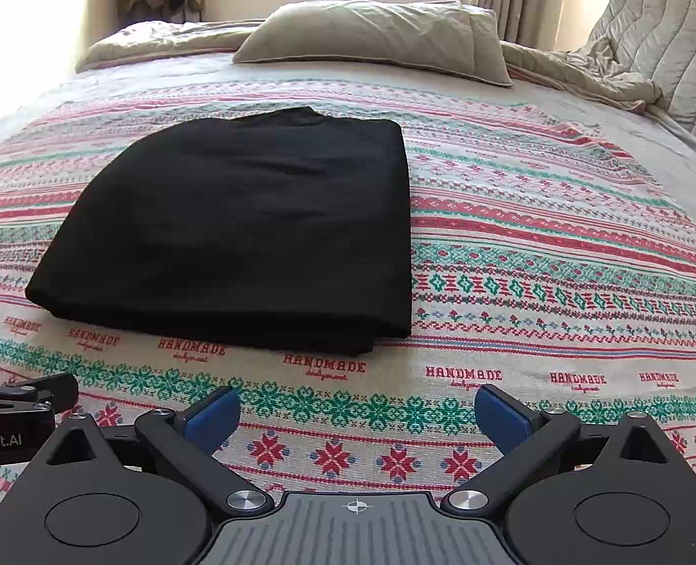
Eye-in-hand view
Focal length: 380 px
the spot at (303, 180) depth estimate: 0.262 m
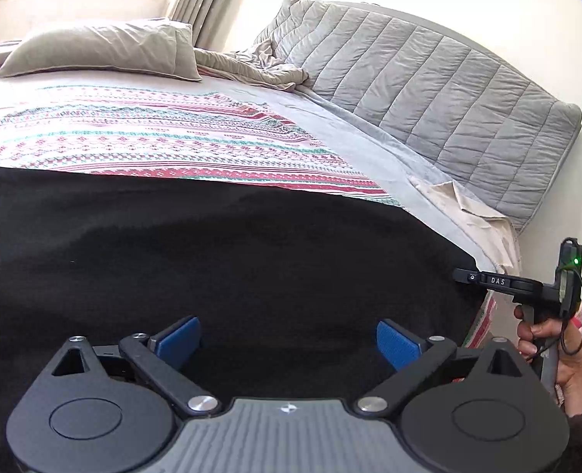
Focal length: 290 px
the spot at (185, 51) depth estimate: 0.725 m
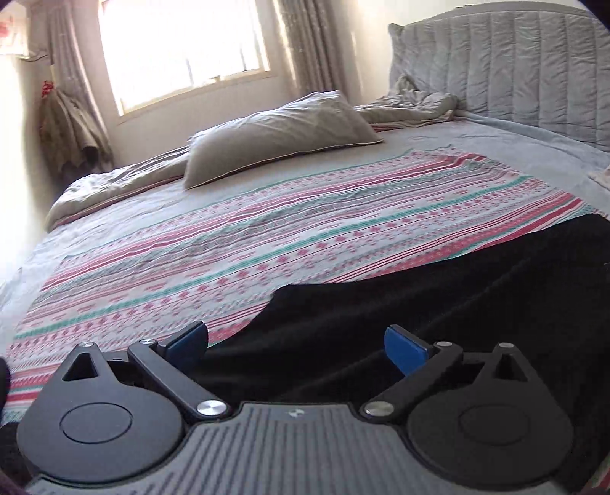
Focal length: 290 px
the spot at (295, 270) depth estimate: 0.352 m
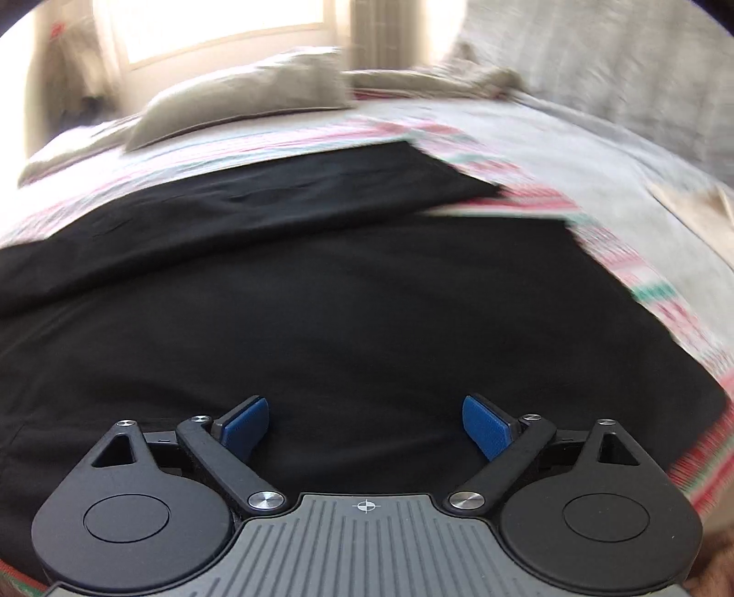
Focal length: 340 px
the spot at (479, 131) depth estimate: 0.556 m
